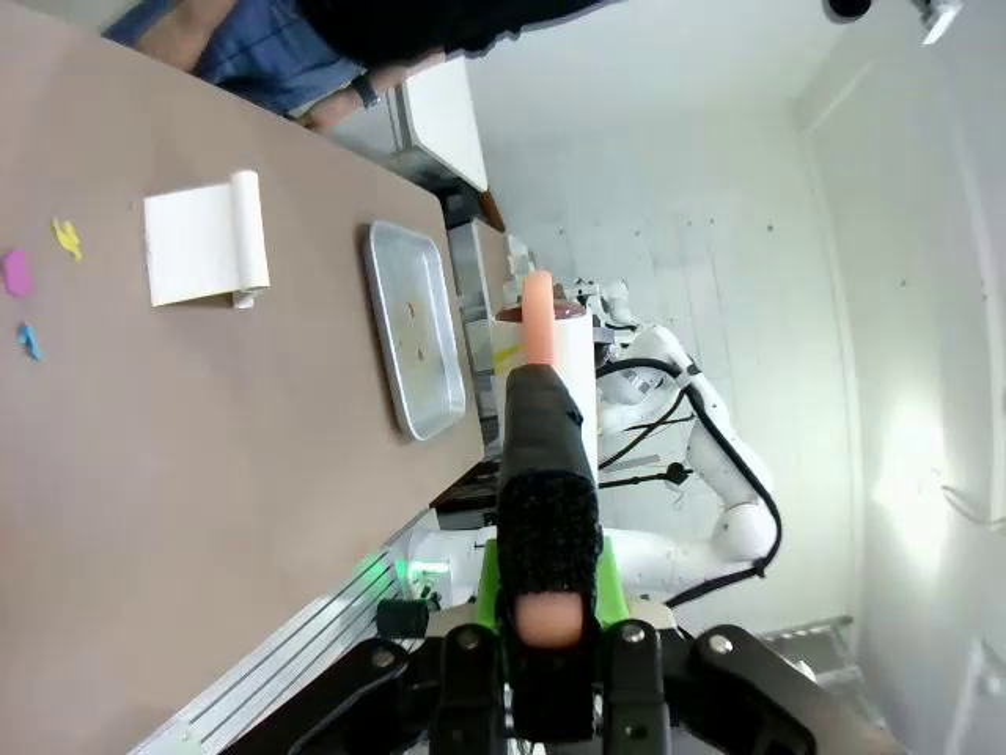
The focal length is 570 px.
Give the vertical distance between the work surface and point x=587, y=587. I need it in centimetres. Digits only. 37.8
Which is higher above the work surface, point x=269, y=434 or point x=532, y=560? point x=532, y=560
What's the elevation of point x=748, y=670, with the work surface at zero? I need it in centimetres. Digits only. 40.8
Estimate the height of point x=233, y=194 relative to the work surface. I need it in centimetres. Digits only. 7.9
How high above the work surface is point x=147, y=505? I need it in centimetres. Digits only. 0.0
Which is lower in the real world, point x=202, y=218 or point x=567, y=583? point x=202, y=218
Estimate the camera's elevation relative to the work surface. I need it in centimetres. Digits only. 39.7
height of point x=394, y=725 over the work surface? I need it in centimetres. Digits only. 34.3
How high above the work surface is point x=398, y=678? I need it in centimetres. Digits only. 34.7
